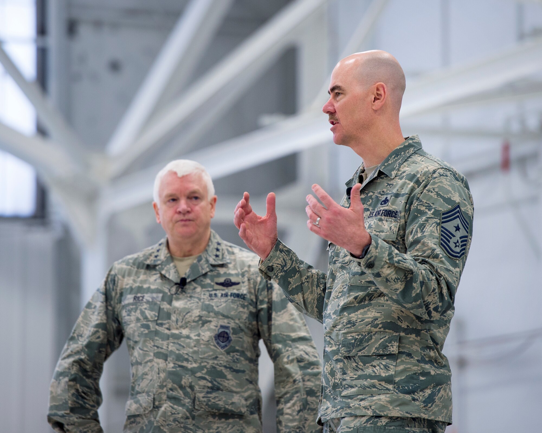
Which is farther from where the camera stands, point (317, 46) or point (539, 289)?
point (317, 46)

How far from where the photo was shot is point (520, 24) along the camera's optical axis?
13.3 metres

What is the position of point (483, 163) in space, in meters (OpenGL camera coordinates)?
(2.07, 0.52, -14.45)

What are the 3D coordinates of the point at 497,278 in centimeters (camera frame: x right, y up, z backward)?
(214, -58, -1391)

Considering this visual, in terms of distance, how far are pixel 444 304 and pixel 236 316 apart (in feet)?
9.06

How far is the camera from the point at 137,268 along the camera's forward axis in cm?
678

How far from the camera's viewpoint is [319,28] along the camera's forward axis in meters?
21.1

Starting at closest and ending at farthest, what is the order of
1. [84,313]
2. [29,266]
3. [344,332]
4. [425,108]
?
1. [344,332]
2. [84,313]
3. [425,108]
4. [29,266]

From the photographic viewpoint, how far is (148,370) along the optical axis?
6301mm

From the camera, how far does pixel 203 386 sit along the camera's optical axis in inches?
245

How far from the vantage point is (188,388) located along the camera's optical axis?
6.23 metres

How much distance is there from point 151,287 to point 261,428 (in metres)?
0.81

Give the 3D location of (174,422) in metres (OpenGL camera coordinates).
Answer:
(-0.40, -0.86, -6.15)

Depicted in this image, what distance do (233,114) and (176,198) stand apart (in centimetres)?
1579

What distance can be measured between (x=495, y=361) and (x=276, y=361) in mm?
8013

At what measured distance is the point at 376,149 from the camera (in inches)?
176

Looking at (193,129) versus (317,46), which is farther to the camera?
(317,46)

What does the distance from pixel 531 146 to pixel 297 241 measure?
21.5 ft

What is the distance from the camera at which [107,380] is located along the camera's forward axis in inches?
683

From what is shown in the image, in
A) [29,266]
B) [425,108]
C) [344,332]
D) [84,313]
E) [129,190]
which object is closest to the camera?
[344,332]

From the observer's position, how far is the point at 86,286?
16891 millimetres

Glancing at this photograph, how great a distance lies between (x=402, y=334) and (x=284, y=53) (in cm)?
1913

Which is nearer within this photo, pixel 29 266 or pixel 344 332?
pixel 344 332
